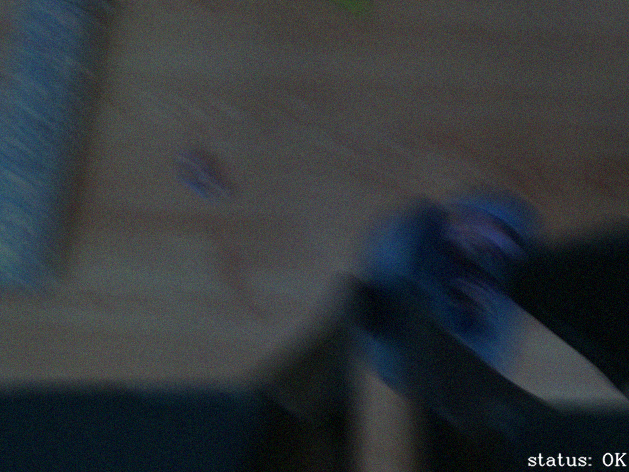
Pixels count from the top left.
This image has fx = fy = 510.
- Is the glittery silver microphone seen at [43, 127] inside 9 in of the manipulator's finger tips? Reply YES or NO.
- NO.
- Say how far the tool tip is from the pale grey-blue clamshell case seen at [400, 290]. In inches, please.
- roughly 0.7 in
